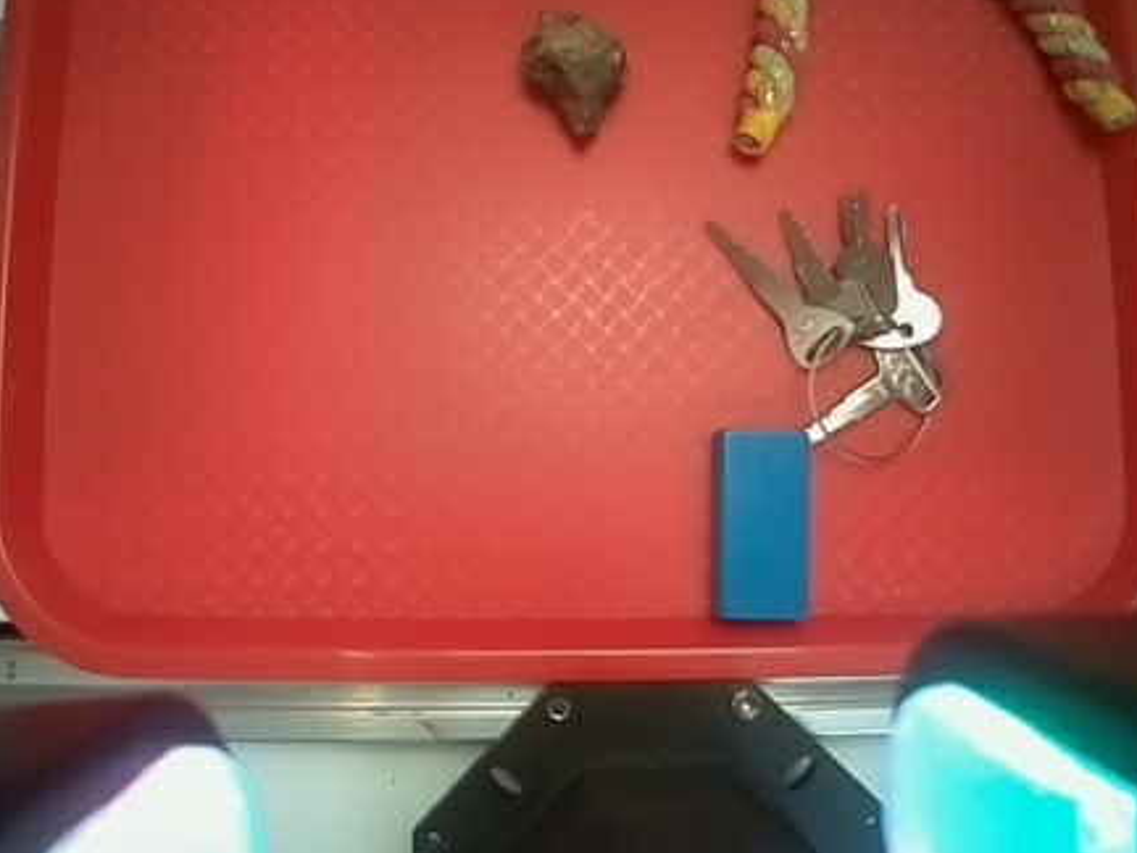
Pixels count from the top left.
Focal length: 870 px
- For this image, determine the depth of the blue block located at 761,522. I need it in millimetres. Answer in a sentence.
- The blue block located at 761,522 sits 281 mm from the camera.
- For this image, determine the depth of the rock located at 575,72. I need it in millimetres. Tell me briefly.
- The rock located at 575,72 sits 275 mm from the camera.
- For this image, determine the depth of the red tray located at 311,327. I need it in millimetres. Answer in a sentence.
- The red tray located at 311,327 sits 298 mm from the camera.
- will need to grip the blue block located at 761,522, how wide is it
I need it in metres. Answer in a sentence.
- A gripper closing on the blue block located at 761,522 needs an opening of about 0.032 m.
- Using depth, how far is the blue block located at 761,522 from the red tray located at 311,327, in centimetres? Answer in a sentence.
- The distance from the blue block located at 761,522 to the red tray located at 311,327 is 16.6 cm.
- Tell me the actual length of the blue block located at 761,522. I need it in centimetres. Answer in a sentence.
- The maximum extent of the blue block located at 761,522 is roughly 6.2 cm.
